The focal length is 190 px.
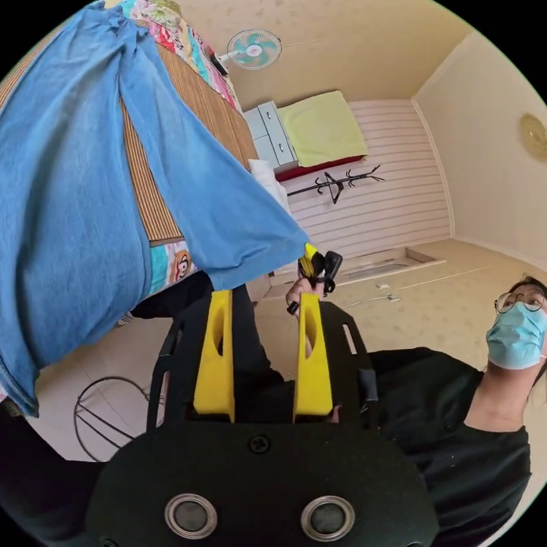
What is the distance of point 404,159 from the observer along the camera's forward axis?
244.9 centimetres

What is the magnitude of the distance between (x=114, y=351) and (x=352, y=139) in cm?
342.6

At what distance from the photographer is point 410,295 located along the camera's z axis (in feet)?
5.08

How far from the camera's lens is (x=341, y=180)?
2.72 metres

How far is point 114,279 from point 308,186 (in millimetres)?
3145

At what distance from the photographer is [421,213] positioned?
2672 millimetres

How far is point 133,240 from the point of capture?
0.23 metres

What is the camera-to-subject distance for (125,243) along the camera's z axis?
21.8 centimetres

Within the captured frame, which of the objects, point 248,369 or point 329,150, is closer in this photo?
point 248,369

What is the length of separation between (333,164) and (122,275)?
123.41 inches

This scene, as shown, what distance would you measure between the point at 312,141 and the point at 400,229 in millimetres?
2019

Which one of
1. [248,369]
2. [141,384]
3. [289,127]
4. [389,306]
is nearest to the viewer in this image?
[248,369]

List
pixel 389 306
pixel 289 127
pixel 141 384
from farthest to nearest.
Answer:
pixel 289 127 → pixel 389 306 → pixel 141 384

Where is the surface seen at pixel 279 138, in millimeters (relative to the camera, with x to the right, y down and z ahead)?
(98, -1891, 2316)

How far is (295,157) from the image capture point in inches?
94.37

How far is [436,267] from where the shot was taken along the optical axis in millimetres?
1804

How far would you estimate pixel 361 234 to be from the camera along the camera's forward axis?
305.6 centimetres

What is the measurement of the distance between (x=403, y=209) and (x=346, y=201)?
1.02 meters

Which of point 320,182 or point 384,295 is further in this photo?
point 320,182

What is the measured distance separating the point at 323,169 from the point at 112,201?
3.13 meters

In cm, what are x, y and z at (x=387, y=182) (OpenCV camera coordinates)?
(186.4, -154.8, 265.1)

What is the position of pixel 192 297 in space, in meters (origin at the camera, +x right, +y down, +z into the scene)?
(-0.254, 0.070, 0.560)
